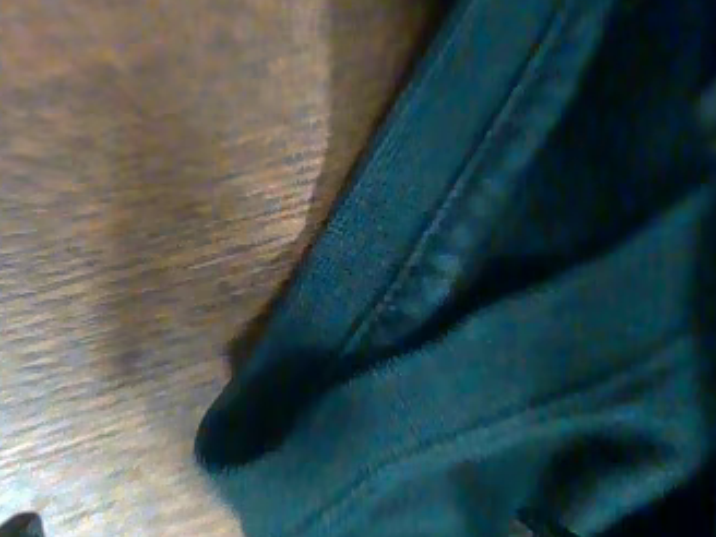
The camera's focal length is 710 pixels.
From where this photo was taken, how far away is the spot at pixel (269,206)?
10.4 cm.
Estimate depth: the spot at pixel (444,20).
10.2 cm.
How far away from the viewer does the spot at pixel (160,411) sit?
11.0 cm.
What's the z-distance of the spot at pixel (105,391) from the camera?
10.7 cm.
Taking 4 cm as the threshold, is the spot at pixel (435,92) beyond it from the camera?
Yes.
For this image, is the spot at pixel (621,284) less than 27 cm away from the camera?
Yes.
